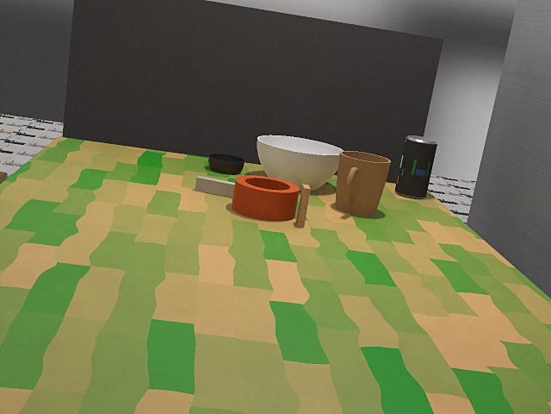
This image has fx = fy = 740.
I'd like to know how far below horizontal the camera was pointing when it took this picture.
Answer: 14°
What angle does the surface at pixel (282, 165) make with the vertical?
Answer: 21°
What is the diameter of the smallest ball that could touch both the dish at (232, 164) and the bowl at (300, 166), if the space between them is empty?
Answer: 0.033 m
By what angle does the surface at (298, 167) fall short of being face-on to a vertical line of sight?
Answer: 70°
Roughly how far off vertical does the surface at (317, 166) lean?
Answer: 15°
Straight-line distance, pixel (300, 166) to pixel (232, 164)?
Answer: 0.152 m
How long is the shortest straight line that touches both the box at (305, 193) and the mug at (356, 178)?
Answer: 0.097 m
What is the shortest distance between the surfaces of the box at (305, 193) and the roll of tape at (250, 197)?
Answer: 0.010 m
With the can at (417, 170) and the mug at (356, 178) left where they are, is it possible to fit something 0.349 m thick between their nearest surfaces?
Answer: No
